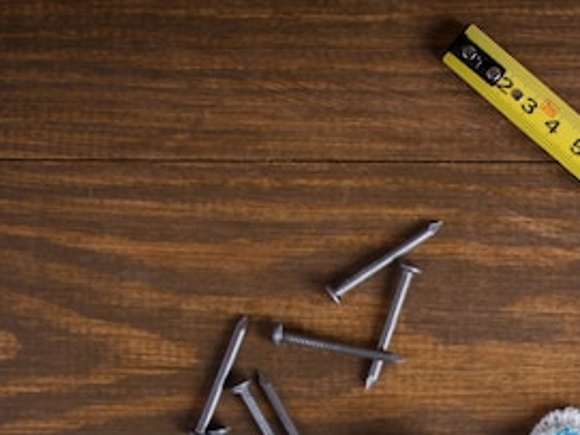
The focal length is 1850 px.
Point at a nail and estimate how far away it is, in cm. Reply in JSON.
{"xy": [330, 346], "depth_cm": 59.0}
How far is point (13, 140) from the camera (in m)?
0.595
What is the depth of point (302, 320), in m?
0.596
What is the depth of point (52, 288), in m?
0.597
